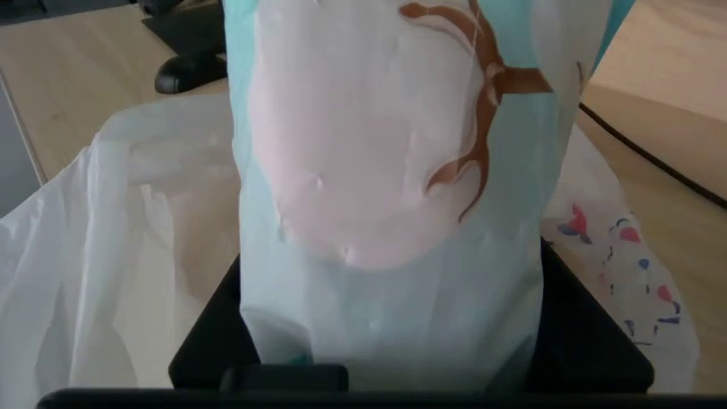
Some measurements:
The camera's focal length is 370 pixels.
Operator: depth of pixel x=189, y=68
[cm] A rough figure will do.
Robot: 39 centimeters or so.
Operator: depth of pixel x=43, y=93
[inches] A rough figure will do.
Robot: About 15 inches from the camera.
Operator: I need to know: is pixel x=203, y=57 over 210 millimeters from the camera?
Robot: Yes
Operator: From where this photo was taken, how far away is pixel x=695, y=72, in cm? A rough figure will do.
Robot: 31 centimeters or so.
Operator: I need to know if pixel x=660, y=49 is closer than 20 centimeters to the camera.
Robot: No
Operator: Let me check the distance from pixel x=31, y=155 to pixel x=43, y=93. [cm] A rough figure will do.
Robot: Best guess: 12 centimeters.
